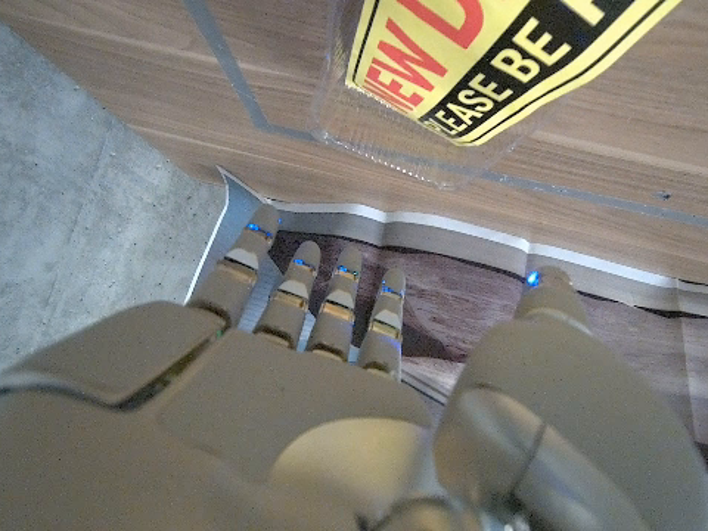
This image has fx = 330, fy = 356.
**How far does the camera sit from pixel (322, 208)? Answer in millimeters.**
568 mm.

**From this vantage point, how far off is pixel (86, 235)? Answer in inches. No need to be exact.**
18 in.

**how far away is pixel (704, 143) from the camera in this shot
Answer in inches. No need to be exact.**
9 in.

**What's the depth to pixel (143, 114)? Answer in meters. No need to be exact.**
0.44 m.

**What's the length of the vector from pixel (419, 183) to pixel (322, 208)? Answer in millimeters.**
210 mm.

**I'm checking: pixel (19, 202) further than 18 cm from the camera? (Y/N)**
Y.

